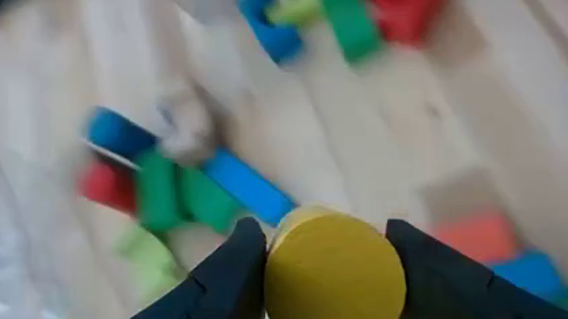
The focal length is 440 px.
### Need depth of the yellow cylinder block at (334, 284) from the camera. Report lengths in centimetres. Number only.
8.4

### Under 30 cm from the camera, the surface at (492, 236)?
Yes.

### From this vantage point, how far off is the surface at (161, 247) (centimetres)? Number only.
33.8

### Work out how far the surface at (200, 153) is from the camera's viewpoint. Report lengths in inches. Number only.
13.2

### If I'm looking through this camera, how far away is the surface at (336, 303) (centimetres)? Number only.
8.4

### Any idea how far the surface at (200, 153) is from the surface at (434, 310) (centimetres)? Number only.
27.6

